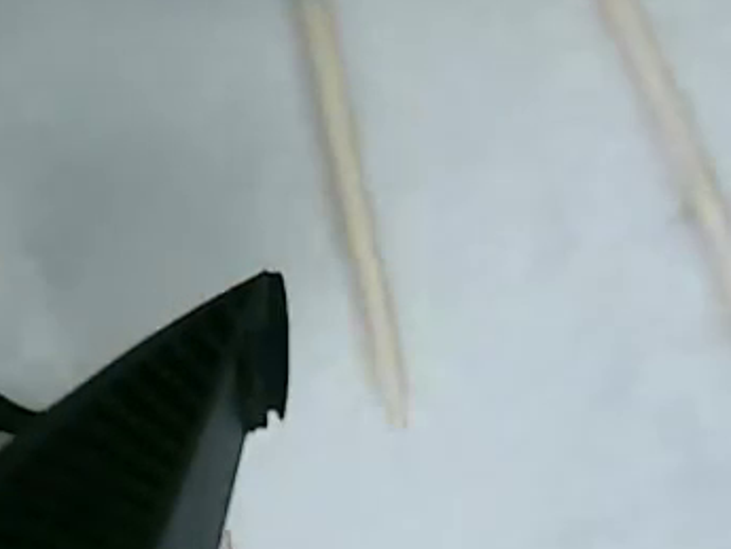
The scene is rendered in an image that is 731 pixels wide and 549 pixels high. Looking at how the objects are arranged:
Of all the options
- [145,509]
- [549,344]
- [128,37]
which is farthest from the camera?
[549,344]

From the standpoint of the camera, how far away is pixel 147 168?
188 mm

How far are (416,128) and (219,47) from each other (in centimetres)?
4.2

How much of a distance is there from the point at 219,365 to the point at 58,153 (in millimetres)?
86

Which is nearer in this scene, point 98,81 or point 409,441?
point 98,81

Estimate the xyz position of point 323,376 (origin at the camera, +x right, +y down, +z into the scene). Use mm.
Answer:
(-9, 22, 211)

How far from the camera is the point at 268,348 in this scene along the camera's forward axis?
13.1 cm

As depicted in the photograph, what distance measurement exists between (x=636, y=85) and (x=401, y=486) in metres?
0.10

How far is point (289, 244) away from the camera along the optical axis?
197mm

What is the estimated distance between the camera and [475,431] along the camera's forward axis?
22.0 centimetres

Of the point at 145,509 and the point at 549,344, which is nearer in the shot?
the point at 145,509

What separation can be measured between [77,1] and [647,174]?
0.12 meters

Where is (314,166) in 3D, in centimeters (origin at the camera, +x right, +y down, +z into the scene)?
(-1.0, -2.2, 19.0)

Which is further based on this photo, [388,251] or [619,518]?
[619,518]

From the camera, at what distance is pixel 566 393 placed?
0.22 m

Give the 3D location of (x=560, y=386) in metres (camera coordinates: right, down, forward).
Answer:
(0.043, 0.025, 0.217)

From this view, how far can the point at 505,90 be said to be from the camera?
186 mm

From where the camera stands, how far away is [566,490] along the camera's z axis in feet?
0.75

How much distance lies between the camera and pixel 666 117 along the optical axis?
0.19 meters

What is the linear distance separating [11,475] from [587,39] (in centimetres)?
13.3

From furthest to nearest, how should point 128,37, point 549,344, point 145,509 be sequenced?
point 549,344 → point 128,37 → point 145,509

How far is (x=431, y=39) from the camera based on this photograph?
0.18 m

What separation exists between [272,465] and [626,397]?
0.266 ft
